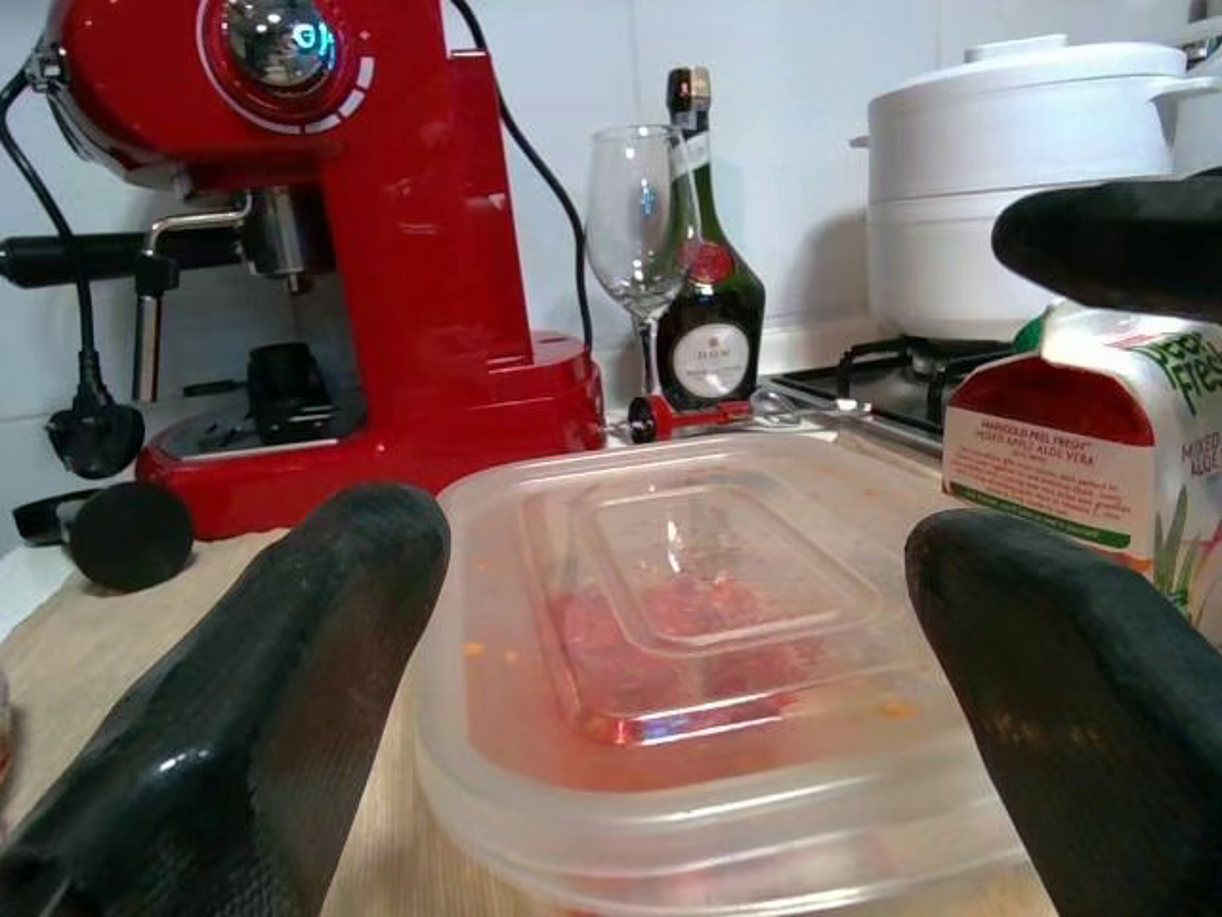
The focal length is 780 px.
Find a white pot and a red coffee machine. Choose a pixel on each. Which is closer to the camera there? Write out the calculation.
White pot: pixel (940, 285), depth ~ 52.1 cm
Red coffee machine: pixel (340, 142), depth ~ 38.6 cm
Compare the depths: 38.6 < 52.1
Answer: red coffee machine
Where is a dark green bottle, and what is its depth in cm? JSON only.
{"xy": [711, 329], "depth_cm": 55.7}
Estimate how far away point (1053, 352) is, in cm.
21.3
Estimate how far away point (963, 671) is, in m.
0.090
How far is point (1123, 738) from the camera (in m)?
0.063
